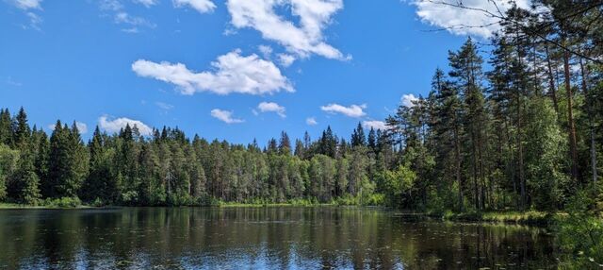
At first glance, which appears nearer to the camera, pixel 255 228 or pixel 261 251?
pixel 261 251

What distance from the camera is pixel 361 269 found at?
66.5ft

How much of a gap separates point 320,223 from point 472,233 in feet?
63.5

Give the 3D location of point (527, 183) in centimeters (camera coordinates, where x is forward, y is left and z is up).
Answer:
(4391, -2037, -438)

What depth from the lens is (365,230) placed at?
126 feet

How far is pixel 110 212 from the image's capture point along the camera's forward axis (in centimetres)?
7544

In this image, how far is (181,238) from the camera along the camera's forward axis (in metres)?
33.8

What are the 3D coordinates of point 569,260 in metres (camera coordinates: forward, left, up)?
(16.19, -8.92, -4.15)

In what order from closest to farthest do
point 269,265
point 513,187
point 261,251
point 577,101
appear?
point 269,265
point 261,251
point 577,101
point 513,187

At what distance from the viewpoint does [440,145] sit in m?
60.4

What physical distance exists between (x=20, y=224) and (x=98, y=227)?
923 cm

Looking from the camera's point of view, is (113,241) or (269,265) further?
(113,241)

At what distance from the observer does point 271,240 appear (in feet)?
107

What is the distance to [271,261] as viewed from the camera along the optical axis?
76.1 ft

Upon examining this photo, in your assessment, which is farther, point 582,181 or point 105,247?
point 582,181

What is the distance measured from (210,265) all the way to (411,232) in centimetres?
1815

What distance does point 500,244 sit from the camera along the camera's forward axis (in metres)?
26.8

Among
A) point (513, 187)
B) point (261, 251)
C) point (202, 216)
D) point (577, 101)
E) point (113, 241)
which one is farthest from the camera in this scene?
point (202, 216)

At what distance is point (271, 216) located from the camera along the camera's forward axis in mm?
65688

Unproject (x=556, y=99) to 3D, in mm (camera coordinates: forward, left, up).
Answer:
(43469, -22775, 3157)

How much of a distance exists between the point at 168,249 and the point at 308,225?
21193mm

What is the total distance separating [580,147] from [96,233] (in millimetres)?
37860

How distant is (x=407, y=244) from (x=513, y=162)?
21.4 meters
